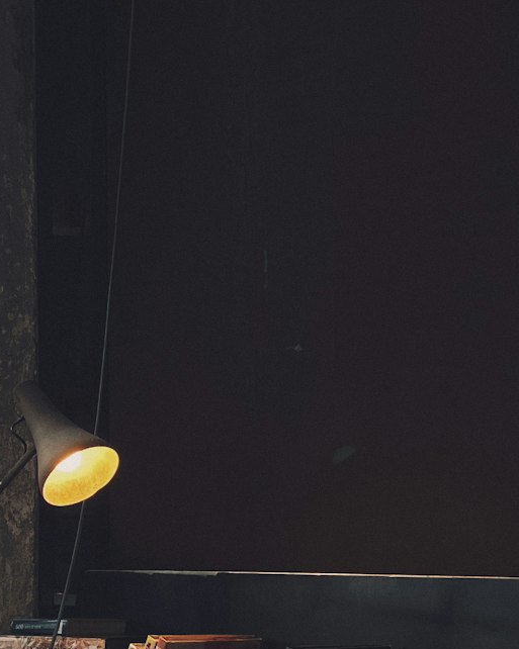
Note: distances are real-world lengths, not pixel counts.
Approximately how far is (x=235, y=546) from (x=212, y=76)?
1.09m

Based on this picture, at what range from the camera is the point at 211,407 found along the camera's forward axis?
9.28ft

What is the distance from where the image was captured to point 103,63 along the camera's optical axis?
3.17 m

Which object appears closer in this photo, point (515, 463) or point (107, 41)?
point (515, 463)

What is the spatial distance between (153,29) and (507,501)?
1480mm

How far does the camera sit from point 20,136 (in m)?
3.05

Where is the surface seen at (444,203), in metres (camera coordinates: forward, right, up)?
(2.47, 0.36, 0.24)

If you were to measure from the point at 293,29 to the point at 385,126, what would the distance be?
1.16 feet

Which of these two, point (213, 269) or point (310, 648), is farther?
point (213, 269)

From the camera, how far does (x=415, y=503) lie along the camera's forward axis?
7.97 feet

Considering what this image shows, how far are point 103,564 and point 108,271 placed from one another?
733mm

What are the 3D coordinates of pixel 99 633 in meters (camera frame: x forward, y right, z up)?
(2.44, -0.32, -0.62)

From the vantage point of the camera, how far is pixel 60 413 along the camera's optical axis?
2.34 m

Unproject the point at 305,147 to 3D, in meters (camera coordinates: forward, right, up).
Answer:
(2.72, 0.10, 0.38)

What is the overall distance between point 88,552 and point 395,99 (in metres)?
1.30

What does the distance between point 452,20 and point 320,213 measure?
0.47 metres

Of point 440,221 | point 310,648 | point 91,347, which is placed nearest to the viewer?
point 310,648

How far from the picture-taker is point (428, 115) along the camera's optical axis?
8.26 ft

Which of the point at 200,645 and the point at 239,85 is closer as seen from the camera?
the point at 200,645

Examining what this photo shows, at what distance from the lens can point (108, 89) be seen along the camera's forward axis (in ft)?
10.3

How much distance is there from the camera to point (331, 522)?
2558 mm

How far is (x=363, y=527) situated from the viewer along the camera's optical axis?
2.50 m

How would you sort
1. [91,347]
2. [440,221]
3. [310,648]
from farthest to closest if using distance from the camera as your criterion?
[91,347] → [440,221] → [310,648]
